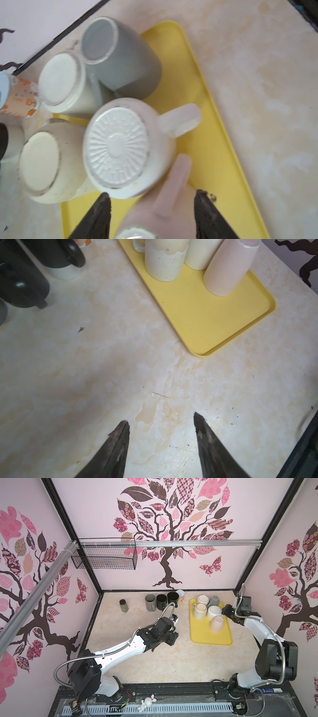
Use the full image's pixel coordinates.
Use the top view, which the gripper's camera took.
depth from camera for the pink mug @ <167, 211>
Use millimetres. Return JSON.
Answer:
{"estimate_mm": 143}
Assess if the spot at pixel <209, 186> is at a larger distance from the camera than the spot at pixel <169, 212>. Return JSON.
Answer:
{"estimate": true}
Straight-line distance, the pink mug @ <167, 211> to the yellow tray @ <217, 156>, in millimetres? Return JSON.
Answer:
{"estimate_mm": 100}
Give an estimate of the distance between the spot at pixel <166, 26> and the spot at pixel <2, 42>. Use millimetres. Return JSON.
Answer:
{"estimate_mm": 378}
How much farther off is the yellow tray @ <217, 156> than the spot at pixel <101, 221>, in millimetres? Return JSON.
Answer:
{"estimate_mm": 134}
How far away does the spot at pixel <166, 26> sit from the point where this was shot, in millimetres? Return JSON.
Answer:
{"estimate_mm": 259}
